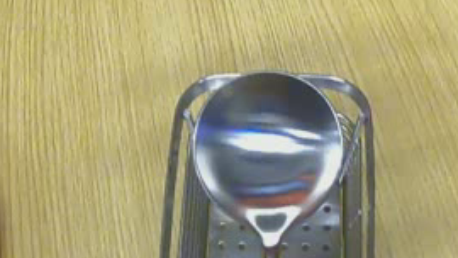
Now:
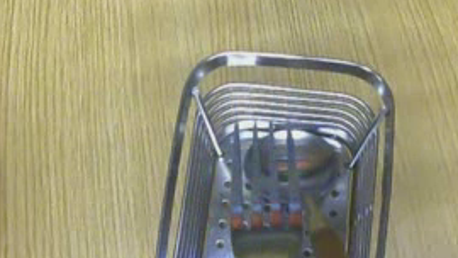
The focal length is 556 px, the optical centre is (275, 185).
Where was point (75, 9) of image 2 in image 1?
[68, 51]
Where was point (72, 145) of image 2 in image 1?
[73, 178]
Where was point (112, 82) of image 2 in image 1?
[108, 117]
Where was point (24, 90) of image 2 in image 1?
[24, 130]
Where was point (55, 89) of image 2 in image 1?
[53, 127]
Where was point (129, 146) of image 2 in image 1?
[128, 177]
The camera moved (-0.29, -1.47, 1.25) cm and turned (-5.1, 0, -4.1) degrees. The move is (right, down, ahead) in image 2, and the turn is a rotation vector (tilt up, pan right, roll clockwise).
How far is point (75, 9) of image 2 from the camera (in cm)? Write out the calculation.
In image 1: (68, 51)
Lens distortion: too large to triangulate
Depth by eye ≈ 32.3 cm
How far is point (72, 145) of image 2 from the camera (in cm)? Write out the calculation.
In image 1: (73, 178)
Lens distortion: too large to triangulate
Depth by eye ≈ 30.0 cm
